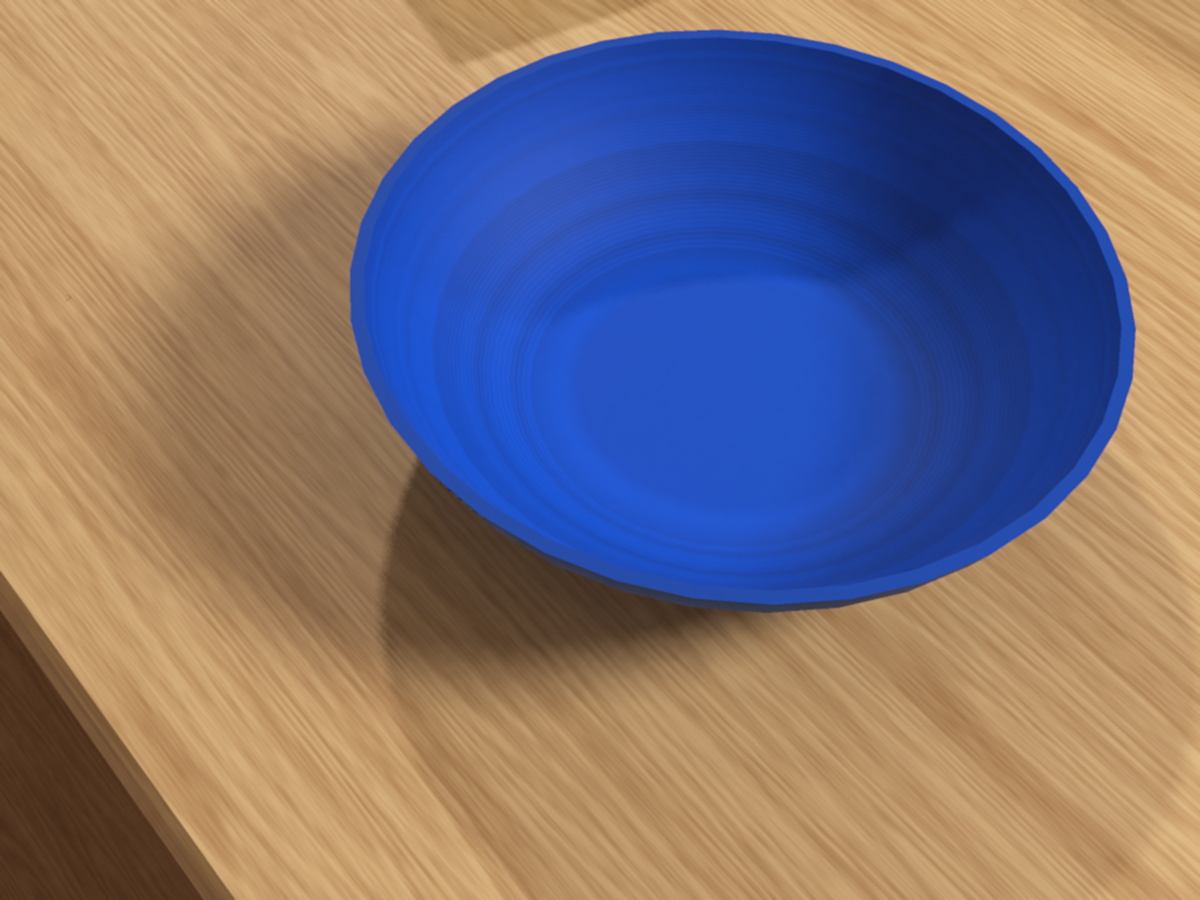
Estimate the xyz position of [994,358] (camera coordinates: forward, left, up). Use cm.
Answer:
(37.1, -9.0, 2.1)

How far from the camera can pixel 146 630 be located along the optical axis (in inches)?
13.26

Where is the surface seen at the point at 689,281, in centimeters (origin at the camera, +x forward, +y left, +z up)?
(39.8, -2.2, 4.1)

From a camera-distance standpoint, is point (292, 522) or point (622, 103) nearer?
point (292, 522)

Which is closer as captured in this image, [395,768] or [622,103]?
[395,768]

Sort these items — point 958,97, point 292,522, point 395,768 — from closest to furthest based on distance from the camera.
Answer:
point 395,768
point 292,522
point 958,97

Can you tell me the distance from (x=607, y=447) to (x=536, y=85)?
3.59 inches

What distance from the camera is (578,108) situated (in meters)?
0.396

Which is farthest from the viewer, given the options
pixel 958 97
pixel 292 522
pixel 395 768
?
pixel 958 97

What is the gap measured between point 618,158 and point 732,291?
0.144 ft

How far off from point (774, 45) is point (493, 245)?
3.36 inches

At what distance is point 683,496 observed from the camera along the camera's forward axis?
35.8 cm

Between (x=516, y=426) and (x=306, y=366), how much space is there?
5.6 centimetres

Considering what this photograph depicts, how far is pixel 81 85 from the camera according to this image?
0.442m

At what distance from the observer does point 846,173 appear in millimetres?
402

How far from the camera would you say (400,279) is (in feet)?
1.180

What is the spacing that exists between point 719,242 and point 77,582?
0.565ft

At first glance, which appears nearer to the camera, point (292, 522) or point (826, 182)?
point (292, 522)

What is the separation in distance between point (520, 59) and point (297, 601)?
0.606 ft

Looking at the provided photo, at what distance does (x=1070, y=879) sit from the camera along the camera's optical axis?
310 mm

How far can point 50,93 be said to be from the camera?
1.441 feet

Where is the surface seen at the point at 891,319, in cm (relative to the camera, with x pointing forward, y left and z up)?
(39.1, -7.0, 3.1)

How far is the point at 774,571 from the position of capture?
13.29 inches
